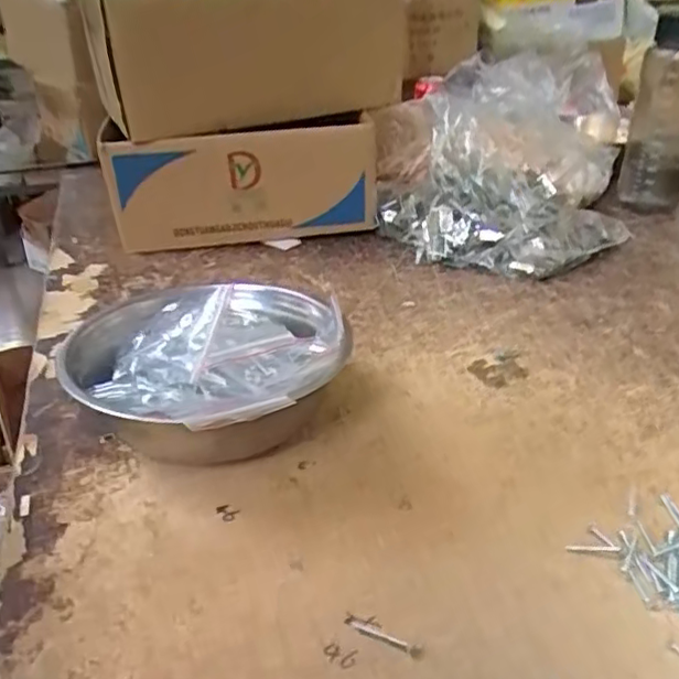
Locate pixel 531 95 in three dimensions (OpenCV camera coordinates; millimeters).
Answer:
(375, -475, 1324)

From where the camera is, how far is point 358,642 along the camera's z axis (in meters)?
0.338

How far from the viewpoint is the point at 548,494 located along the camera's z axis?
43.4 cm

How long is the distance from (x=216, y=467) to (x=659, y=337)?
0.420 m

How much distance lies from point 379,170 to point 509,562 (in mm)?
678

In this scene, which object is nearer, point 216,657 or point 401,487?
point 216,657

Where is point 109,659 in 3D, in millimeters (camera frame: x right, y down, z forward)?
(-115, 160, 330)

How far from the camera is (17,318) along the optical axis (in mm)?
2260

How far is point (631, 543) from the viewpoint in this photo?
391mm

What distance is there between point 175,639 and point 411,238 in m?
0.590

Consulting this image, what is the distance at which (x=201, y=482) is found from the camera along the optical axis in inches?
17.29

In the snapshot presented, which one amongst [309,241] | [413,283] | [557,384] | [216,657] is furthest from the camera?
[309,241]

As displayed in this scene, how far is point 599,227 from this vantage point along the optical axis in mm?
782

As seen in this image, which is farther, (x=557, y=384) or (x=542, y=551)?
(x=557, y=384)

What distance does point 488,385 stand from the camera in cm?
55.1

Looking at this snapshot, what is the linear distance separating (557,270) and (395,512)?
0.416 meters

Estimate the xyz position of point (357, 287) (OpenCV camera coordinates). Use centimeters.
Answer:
(2.0, -5.7, 73.4)

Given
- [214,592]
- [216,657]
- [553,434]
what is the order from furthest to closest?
1. [553,434]
2. [214,592]
3. [216,657]

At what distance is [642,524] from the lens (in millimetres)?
406

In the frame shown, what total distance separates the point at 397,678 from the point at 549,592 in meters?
0.101

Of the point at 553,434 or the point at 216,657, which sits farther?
the point at 553,434

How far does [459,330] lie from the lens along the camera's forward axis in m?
0.635

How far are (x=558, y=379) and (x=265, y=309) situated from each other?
250 millimetres
